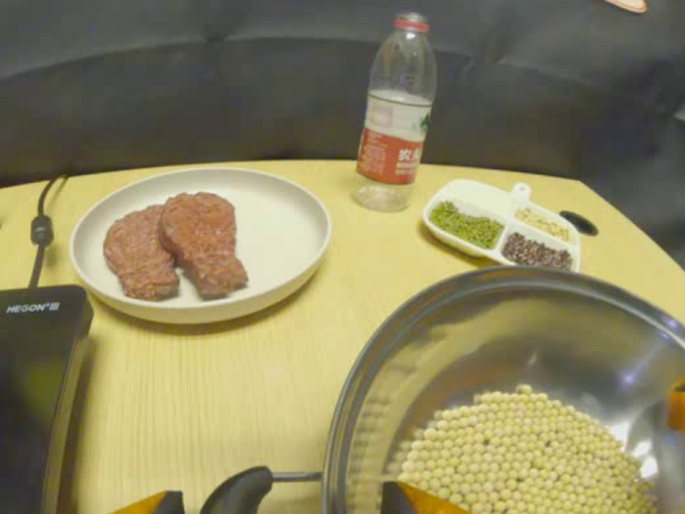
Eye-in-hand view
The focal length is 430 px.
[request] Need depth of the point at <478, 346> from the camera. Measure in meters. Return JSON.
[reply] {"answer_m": 0.225}
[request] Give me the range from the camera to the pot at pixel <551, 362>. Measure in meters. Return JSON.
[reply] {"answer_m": 0.236}
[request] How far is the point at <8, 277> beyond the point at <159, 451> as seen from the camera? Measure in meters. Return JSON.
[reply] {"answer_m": 0.097}
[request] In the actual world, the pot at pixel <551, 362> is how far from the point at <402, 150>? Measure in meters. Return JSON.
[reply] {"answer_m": 0.246}
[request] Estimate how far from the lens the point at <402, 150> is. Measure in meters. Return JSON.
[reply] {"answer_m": 0.383}
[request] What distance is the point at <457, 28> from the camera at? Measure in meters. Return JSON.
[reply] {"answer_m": 0.427}
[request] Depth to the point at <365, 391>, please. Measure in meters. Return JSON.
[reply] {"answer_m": 0.149}
